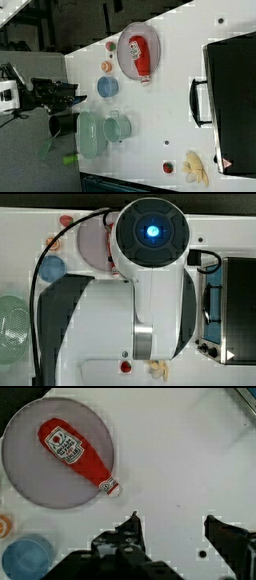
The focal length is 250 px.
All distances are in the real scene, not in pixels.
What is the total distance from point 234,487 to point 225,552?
432 mm

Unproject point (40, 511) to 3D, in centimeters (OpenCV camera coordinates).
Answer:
(-18.9, 6.0, 53.4)

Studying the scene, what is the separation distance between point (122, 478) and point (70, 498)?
0.400 ft

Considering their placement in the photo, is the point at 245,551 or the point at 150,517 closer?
the point at 245,551

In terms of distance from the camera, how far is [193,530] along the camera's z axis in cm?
54.3

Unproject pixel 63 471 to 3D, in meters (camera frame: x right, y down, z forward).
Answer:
(-0.139, -0.027, 0.531)

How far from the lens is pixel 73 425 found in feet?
1.696

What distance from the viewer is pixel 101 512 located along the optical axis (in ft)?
1.763

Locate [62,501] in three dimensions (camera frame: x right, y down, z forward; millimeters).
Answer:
(-140, 39, 531)

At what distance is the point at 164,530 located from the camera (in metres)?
0.542

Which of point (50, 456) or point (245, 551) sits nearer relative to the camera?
point (245, 551)

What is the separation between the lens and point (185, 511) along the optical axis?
1.781 feet

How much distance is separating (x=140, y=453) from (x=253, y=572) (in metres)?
0.435

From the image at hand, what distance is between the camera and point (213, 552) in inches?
21.35

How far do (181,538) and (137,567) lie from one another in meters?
0.475

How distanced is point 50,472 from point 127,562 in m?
0.465

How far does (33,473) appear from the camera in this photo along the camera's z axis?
0.525 metres

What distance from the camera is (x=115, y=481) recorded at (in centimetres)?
50.2

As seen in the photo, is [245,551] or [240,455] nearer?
[245,551]

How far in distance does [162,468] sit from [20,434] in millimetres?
306

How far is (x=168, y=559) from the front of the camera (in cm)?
54.4
